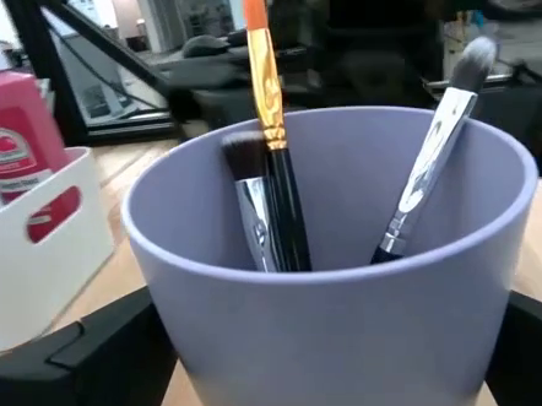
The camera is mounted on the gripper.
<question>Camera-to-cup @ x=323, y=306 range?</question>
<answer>0.054 metres</answer>
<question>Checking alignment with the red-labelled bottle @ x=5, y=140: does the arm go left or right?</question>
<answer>Left</answer>
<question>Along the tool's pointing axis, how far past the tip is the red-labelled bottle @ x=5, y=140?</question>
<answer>0.153 metres</answer>
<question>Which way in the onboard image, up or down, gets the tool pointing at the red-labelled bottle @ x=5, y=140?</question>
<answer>Up</answer>
